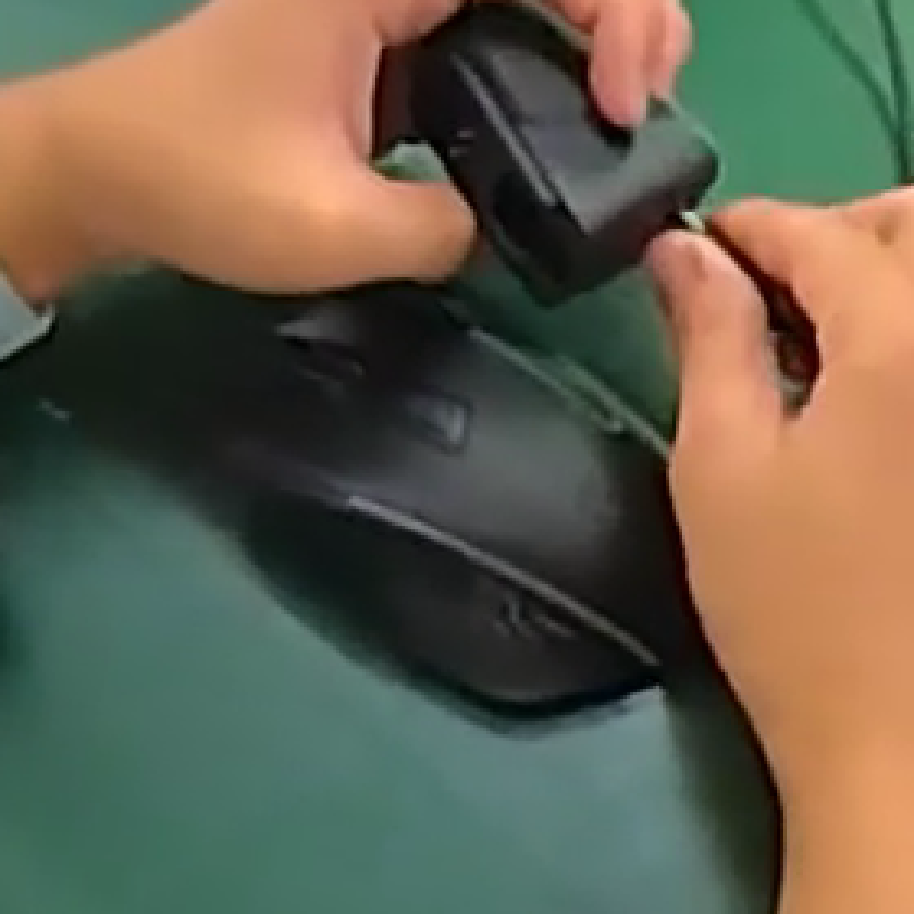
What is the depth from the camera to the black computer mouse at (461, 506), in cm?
51.0
